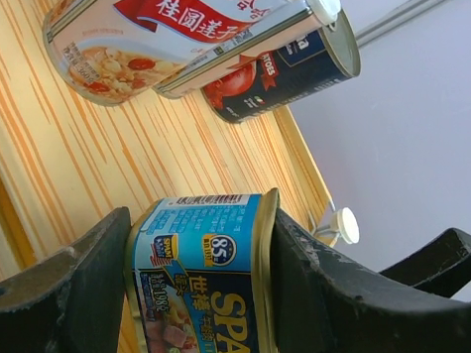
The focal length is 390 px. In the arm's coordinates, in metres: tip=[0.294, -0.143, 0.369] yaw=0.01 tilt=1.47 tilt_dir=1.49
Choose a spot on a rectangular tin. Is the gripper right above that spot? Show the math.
Rectangular tin: at (199, 329)
Going straight down, the gripper lands at: (197, 214)
Gap right in the picture ≈ 0.002 m
Gap up in the picture ≈ -0.041 m
Picture right, in the arm's axes = (cos(yaw), sin(yaw)) = (cos(0.01), sin(0.01)) = (1.000, 0.010)
Picture up, in the arm's axes = (-sin(yaw), cos(yaw)) = (-0.010, 1.000)
Move = gap right · picture right + gap up · picture up = 0.002 · (1.000, 0.010) + (-0.041) · (-0.010, 1.000) = (0.002, -0.041) m
Target = tip + move = (0.294, -0.143) + (0.002, -0.041) = (0.296, -0.184) m
Distance to move = √(0.002² + (-0.041)²) = 0.041 m
Lined up (within 0.02 m)? 0.041 ≥ 0.02, so no
